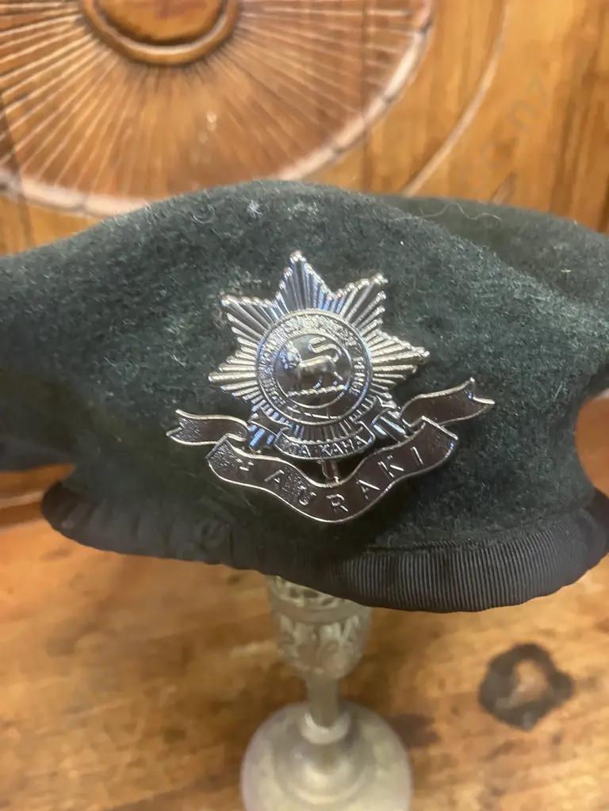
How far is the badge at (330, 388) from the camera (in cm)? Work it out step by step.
Edges: (224, 298), (390, 490)
Physical span: about 4.3 cm
Span in pixels = sqrt((390 - 224)^2 + (490 - 298)^2) = 254 px
Focal length: about 660 px
Distance = focal length * physical span / span in pixels = 660 * 4.3 / 254 = 11.2 cm
